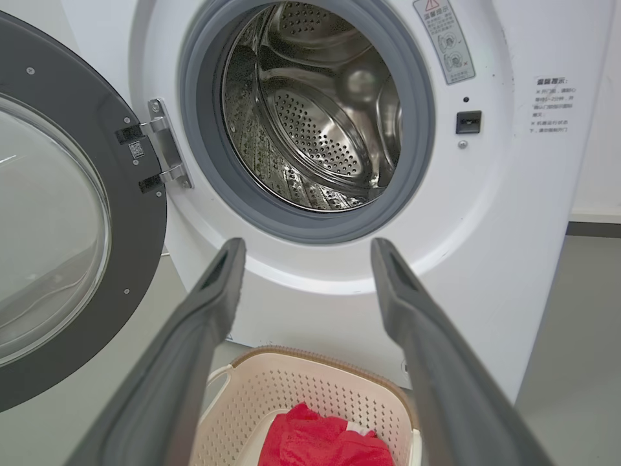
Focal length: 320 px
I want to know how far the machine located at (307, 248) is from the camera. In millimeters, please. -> 499 mm or so.
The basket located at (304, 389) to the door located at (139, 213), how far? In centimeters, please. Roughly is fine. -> About 40 cm, straight-line.
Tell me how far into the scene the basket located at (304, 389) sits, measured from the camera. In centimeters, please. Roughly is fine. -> Estimated at 56 cm.
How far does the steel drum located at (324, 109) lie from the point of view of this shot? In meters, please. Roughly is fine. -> Around 0.76 m.
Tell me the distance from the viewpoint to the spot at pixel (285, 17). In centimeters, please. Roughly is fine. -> Approximately 68 cm.
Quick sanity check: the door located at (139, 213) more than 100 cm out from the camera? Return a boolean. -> false
